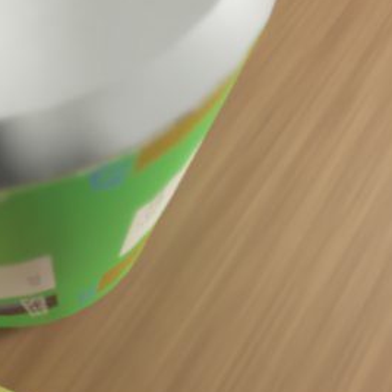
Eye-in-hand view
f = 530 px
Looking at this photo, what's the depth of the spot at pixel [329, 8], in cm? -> roughly 19.5 cm
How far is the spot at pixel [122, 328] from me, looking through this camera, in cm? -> roughly 14.2 cm
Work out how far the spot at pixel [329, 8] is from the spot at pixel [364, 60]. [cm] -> roughly 2.4 cm
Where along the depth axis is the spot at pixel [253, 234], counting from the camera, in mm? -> roughly 160 mm
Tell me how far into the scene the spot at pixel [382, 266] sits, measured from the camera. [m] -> roughly 0.166 m
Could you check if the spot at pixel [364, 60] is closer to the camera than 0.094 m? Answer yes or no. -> no
